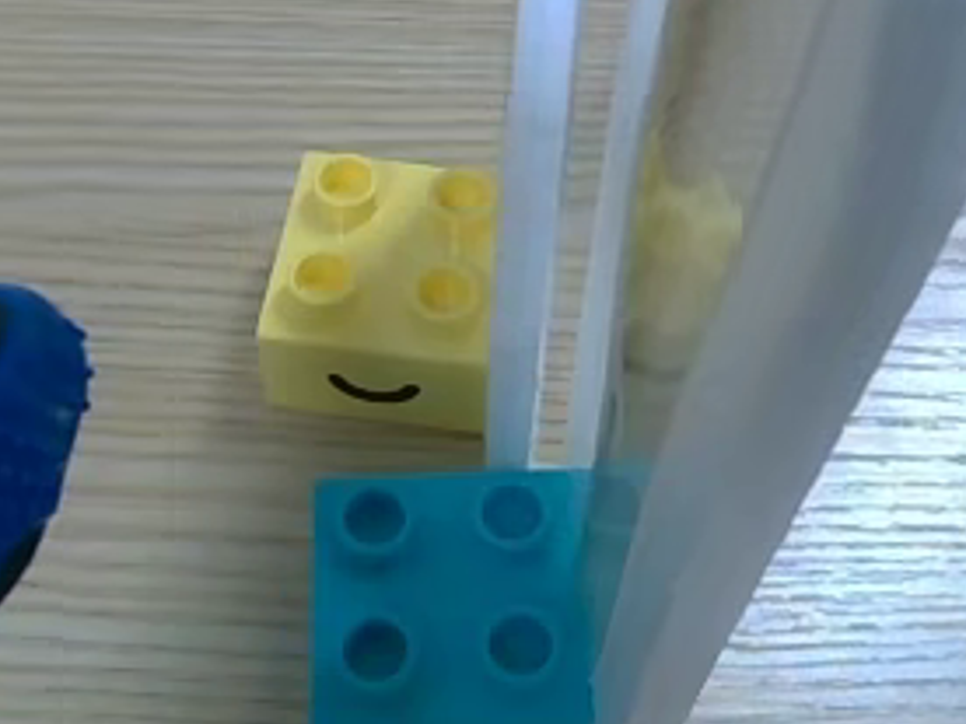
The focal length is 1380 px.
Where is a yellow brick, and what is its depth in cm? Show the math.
Pixel: (376, 306)
Edges: (366, 416), (397, 163)
Span in the image = √((397 - 366)² + (416 - 163)²) = 255 px
Physical span ≈ 3.4 cm
Depth = focal length × physical span / span in the image = 1380 × 3.4 / 255 = 18.4 cm
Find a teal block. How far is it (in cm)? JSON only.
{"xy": [453, 655], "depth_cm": 15.1}
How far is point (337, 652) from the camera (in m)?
0.150
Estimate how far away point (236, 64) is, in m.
0.227
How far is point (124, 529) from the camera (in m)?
0.181
